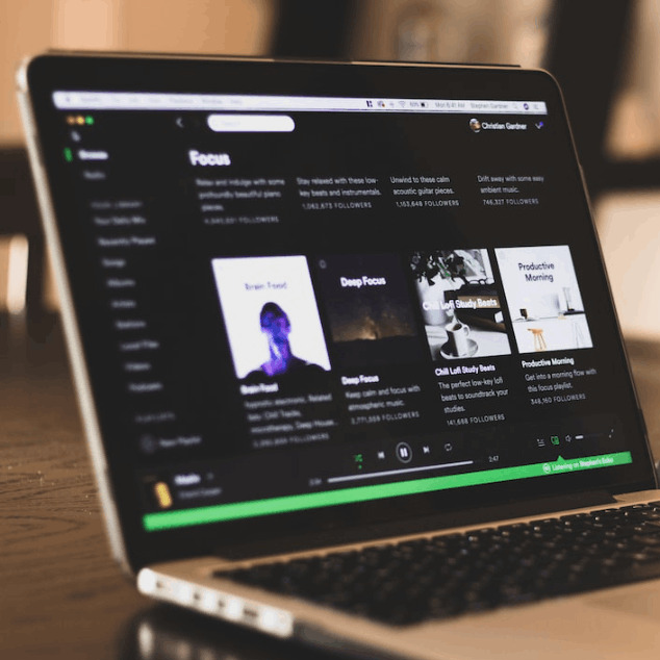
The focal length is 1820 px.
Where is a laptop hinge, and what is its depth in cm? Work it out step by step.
Location: (413, 525)
Edges: (213, 553), (610, 497)
Span in the image = √((610 − 213)² + (553 − 497)²) = 401 px
Actual span ≈ 17.5 cm
Depth = focal length × actual span / span in the image = 1820 × 17.5 / 401 = 79.4 cm
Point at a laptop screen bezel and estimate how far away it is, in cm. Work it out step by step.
Location: (323, 86)
Edges: (94, 55), (536, 498)
Span in the image = √((536 − 94)² + (498 − 55)²) = 626 px
Actual span ≈ 28.2 cm
Depth = focal length × actual span / span in the image = 1820 × 28.2 / 626 = 82.0 cm
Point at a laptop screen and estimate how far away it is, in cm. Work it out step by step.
Location: (333, 288)
Edges: (58, 222), (620, 355)
Span in the image = √((620 − 58)² + (355 − 222)²) = 578 px
Actual span ≈ 26.1 cm
Depth = focal length × actual span / span in the image = 1820 × 26.1 / 578 = 82.2 cm
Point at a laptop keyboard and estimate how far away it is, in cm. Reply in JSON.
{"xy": [529, 562], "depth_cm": 73.0}
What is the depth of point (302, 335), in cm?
80.2
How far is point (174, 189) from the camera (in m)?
0.80
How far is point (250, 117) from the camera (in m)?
0.83
